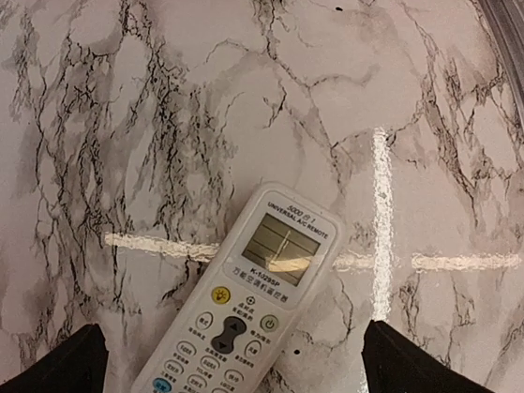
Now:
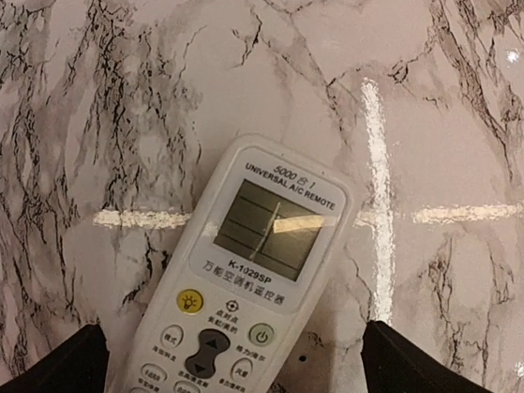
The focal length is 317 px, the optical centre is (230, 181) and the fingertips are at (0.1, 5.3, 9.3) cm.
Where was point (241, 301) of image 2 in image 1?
[257, 297]
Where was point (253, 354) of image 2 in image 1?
[262, 337]
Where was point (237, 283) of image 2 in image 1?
[255, 284]
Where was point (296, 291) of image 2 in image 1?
[296, 293]
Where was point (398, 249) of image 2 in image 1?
[376, 275]
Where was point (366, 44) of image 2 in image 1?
[365, 115]
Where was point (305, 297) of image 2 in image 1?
[302, 298]
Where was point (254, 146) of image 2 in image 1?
[275, 191]
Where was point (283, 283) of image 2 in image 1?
[288, 287]
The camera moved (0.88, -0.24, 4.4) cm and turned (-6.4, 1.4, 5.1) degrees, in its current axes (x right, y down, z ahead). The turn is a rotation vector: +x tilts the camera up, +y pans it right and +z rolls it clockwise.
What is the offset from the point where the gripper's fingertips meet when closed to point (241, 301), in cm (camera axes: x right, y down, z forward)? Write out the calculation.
Match in image 1: (257, 297)
Lens distortion: small
Without the rotation = (257, 297) rotated by (6.4, -1.4, -5.1) degrees = (257, 256)
Shift in y = 256 - 301 = -45 px
Pixels from centre = 256 - 181 = 75 px
Depth = (focal length · move down - pixels from centre · move ahead) / shift = (317 · (-0.24) - 75 · 4.4) / (-45) = (-76.08 - 330) / (-45) = -406.08 / (-45) = 9.0 cm
Right of the camera ≈ 0.3 cm
Down from the camera ≈ 3.6 cm
From the fingertips = (right, down, depth) - fingertips = (0.3, 3.6, 9.0) - (0.1, 5.3, 9.3) = (0.2, -1.7, -0.3) cm
Is that point where the fingertips would close? maybe
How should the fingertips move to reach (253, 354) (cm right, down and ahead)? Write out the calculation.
Match in image 1: (262, 337)
Lens distortion: noticeable, but triangulation still works here
Without the rotation = (262, 337) rotated by (6.4, -1.4, -5.1) degrees = (264, 292)
Shift in y = 292 - 354 = -62 px
Pixels from centre = 292 - 181 = 111 px
Depth = (focal length · move down - pixels from centre · move ahead) / shift = (317 · (-0.24) - 111 · 4.4) / (-62) = (-76.08 - 488.4) / (-62) = -564.48 / (-62) = 9.1 cm
Right of the camera ≈ 0.7 cm
Down from the camera ≈ 5.5 cm
From the fingertips = (right, down, depth) - fingertips = (0.7, 5.5, 9.1) - (0.1, 5.3, 9.3) = (0.6, 0.2, -0.2) cm
Is that point where the fingertips would close? yes
